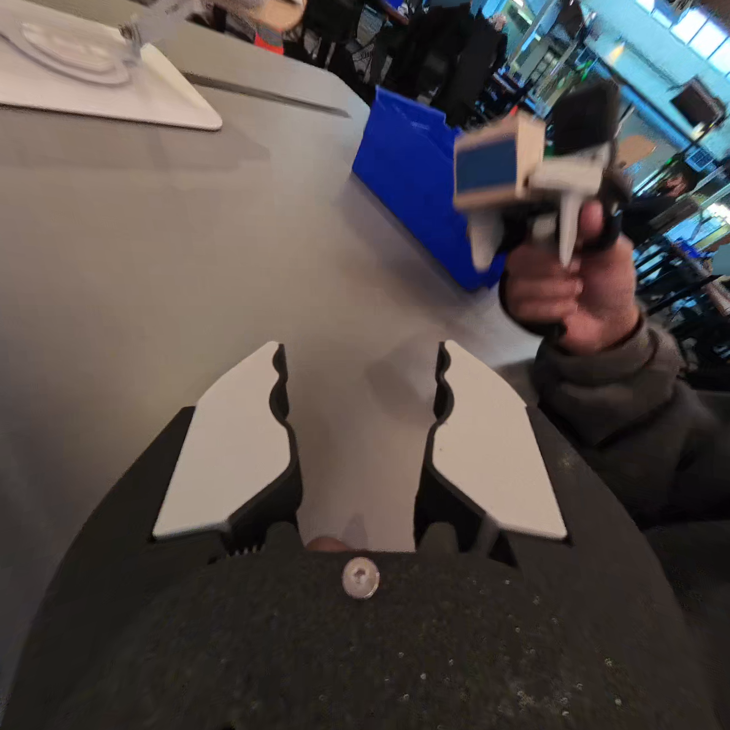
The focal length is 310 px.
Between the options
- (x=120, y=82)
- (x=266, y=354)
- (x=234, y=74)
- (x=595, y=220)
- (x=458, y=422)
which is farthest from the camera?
(x=234, y=74)

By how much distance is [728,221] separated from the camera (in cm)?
404.0

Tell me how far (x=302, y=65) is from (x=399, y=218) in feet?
1.51

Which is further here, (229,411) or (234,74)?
(234,74)

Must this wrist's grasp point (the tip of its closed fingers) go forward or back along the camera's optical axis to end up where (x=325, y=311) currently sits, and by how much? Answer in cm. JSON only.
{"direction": "forward", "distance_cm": 13.7}

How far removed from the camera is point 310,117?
50.5 centimetres

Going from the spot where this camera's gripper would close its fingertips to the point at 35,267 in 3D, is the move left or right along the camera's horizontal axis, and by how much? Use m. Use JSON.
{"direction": "left", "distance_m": 0.193}

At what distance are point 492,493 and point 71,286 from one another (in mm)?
248

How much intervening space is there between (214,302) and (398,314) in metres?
0.18

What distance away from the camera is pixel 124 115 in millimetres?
282

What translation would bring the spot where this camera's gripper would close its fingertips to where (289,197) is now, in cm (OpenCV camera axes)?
(-8.5, -18.2, 20.8)

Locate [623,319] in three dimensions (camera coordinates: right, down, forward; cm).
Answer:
(23.0, -4.0, 27.2)

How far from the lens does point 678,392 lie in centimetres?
32.0

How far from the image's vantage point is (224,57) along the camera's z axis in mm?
462

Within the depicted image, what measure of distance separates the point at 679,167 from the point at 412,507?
4729 mm

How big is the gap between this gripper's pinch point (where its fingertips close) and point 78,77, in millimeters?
378

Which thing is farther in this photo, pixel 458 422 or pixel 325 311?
pixel 325 311

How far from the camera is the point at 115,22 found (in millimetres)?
366

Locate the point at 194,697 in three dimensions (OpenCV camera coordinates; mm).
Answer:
(-21, 41, 38)

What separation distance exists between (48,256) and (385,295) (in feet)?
0.87

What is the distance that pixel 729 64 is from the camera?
13.130 feet

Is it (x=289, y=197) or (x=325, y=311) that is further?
(x=289, y=197)

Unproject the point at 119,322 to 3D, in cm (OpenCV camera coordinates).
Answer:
(-15.0, -2.6, 18.7)

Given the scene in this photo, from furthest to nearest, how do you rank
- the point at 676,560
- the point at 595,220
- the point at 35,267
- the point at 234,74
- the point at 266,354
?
the point at 234,74
the point at 676,560
the point at 595,220
the point at 35,267
the point at 266,354

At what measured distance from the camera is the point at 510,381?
14.57 inches

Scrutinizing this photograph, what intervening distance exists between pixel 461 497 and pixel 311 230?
335 millimetres

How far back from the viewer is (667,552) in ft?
0.86
